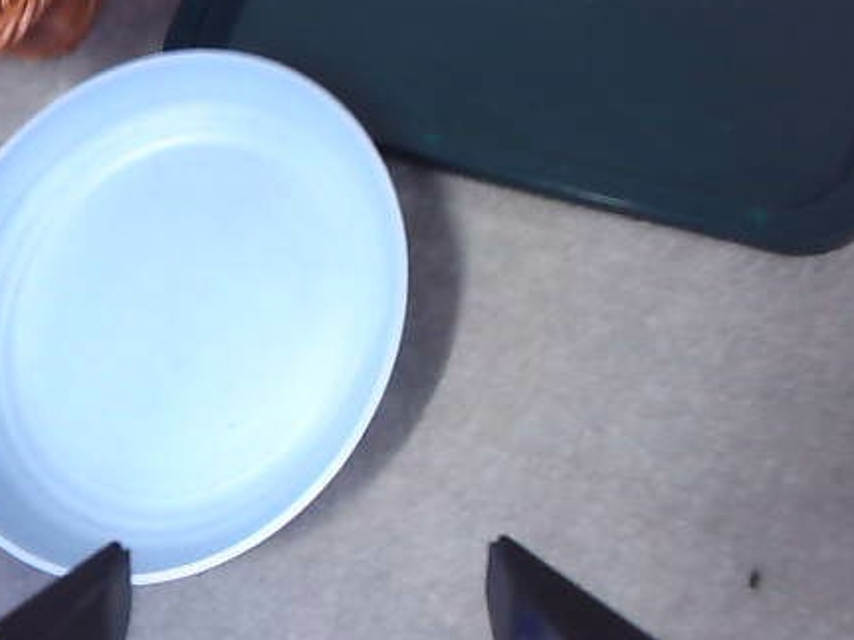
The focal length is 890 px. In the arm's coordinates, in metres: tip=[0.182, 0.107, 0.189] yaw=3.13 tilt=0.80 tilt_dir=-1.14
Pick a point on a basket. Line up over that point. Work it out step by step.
Basket: at (36, 0)
Where the gripper would land: (531, 625)
Gap right in the picture ≈ -0.154 m
Gap up in the picture ≈ 0.221 m
Picture right, in the arm's axes = (cos(yaw), sin(yaw)) = (cos(3.13), sin(3.13)) = (-1.000, 0.012)
Picture up, in the arm's axes = (-sin(yaw), cos(yaw)) = (-0.012, -1.000)
Move = gap right * picture right + gap up * picture up = -0.154 * (-1.000, 0.012) + 0.221 * (-0.012, -1.000) = (0.151, -0.223) m
Target = tip + move = (0.182, 0.107) + (0.151, -0.223) = (0.333, -0.116) m
Length of the move = sqrt(0.151^2 + (-0.223)^2) = 0.269 m
Lined up already (within 0.02 m)? 0.269 >= 0.02, so no
